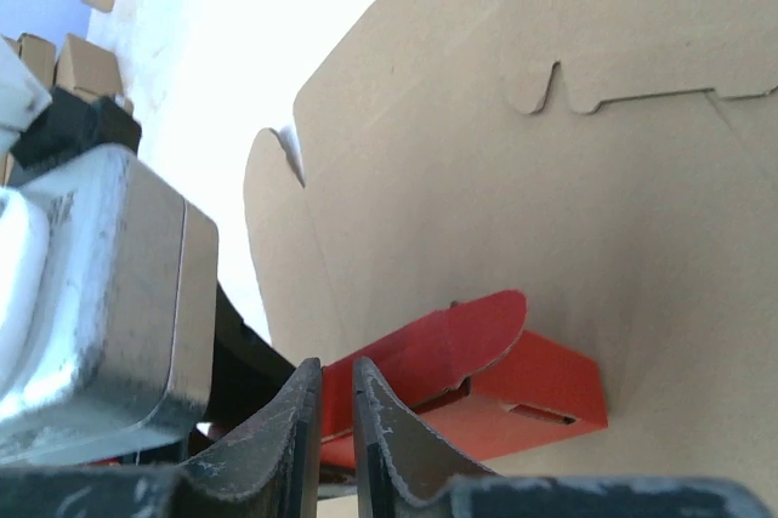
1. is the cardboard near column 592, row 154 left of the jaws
No.
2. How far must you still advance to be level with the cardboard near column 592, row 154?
0.086m ahead.
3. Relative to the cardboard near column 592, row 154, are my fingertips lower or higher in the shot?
In the shot, the fingertips appear lower than the cardboard near column 592, row 154.
